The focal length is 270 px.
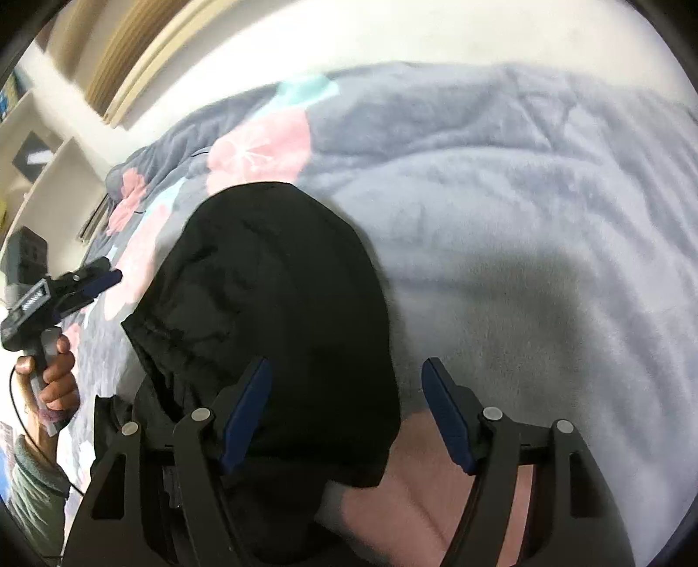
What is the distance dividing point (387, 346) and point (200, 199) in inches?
13.61

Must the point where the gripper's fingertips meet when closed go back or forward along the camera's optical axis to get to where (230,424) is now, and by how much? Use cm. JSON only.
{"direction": "back", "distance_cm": 6.0}

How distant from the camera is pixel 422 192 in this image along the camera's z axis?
211 mm

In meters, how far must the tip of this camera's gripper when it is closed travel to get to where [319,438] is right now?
0.056

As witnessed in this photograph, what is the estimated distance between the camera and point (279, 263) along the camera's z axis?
18.7 centimetres

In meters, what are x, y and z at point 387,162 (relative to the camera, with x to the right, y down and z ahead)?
(0.036, -0.124, 0.243)

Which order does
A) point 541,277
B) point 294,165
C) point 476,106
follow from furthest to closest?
point 294,165 → point 476,106 → point 541,277

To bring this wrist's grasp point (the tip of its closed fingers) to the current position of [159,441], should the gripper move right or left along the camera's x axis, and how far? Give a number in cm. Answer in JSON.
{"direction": "left", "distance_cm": 6.1}

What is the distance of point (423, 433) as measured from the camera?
0.143 m

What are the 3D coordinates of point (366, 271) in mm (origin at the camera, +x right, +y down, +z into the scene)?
(11, -13, 187)

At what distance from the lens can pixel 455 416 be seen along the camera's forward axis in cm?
7.6

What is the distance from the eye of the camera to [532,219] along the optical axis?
162 mm

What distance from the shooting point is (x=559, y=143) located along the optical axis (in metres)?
0.163

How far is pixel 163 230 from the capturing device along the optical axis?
0.359 m

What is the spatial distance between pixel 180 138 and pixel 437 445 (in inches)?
25.52

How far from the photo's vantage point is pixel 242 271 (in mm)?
197

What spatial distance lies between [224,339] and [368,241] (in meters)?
0.136

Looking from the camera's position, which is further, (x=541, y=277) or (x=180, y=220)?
(x=180, y=220)

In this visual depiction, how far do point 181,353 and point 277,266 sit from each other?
11.2 centimetres

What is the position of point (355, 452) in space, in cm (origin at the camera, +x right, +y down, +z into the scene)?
(0.3, 9.7, 14.2)

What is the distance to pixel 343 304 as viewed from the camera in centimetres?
17.2

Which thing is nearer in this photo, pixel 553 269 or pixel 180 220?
pixel 553 269

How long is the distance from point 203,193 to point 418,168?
30.7 cm

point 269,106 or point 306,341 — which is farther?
point 269,106

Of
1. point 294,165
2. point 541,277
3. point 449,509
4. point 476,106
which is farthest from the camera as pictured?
point 294,165

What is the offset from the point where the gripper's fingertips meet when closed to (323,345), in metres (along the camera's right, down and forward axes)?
(-0.017, -0.003, 0.033)

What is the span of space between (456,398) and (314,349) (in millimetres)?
98
